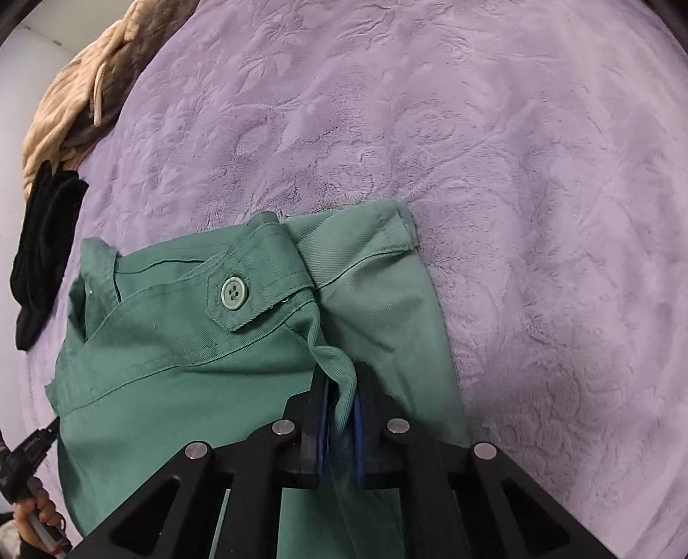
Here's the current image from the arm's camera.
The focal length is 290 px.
Tell me how far into the scene the spot at pixel (398,291) sits, measured from the camera. Answer in a sentence. The spot at pixel (398,291) sits 110 mm from the camera.
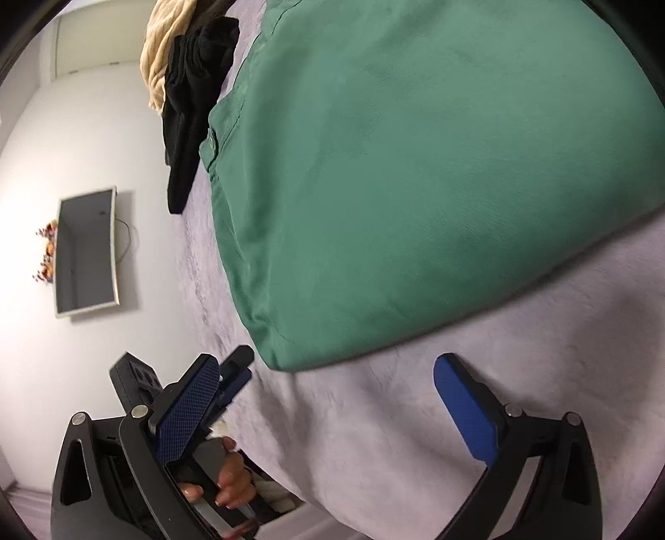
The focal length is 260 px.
Tell me how far into the scene the spot at pixel (124,195) sits, measured from the camera. Answer in a sentence. The spot at pixel (124,195) sits 1121 mm from the camera.
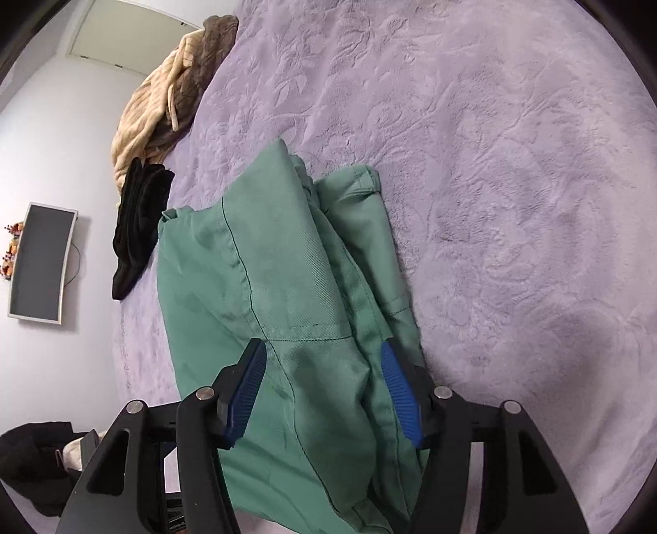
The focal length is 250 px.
Tell me how far into the scene the spot at pixel (175,239) sits, measured from the camera. Answer in a sentence. The spot at pixel (175,239) sits 230 mm from the camera.
